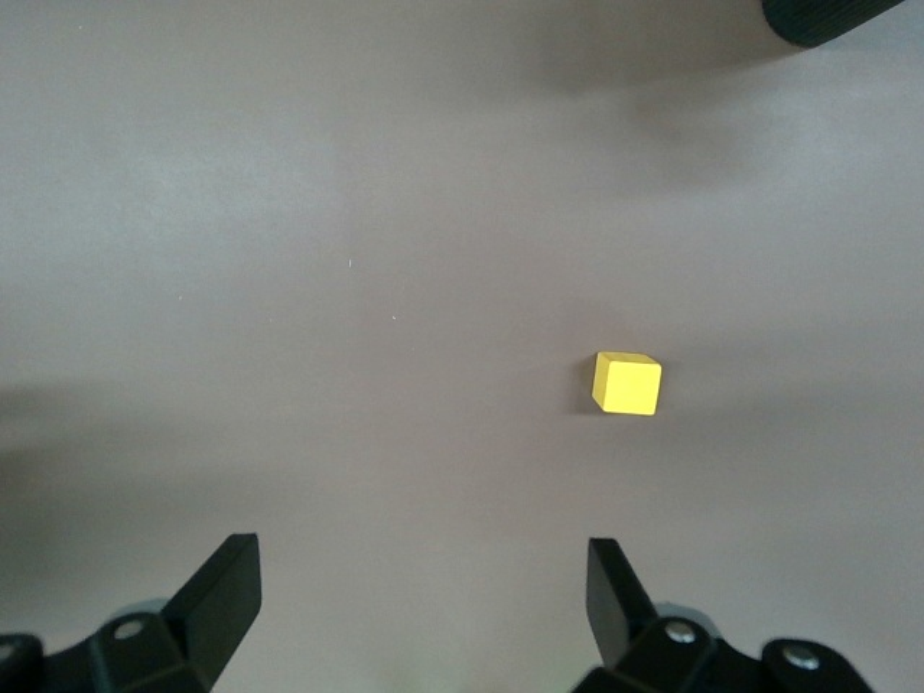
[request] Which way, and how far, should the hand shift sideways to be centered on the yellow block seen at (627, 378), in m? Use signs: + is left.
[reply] -0.163
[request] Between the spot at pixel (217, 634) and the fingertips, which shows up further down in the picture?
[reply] the spot at pixel (217, 634)
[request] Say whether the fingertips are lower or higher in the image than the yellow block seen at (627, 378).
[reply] lower
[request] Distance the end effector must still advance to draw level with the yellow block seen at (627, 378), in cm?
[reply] 35.1
